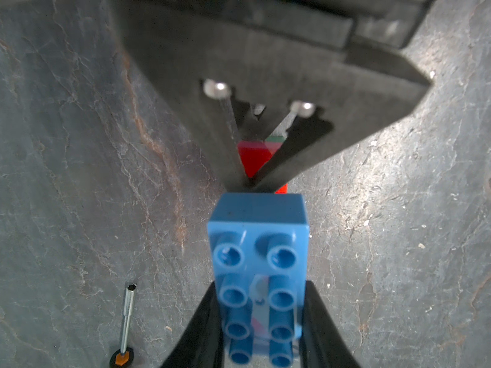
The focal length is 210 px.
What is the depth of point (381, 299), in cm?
20.3
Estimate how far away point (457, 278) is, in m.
0.19
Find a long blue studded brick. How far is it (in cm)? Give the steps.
Location: (257, 224)
Endpoints: (215, 279), (305, 281)
Apparent size = √((305 − 215)² + (281 − 279)²) = 90 px
Real size ≈ 3.0 cm
Distance from the camera = focal length × real size ÷ apparent size = 210 × 3.0 ÷ 90 = 7.0 cm
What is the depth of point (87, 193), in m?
0.18
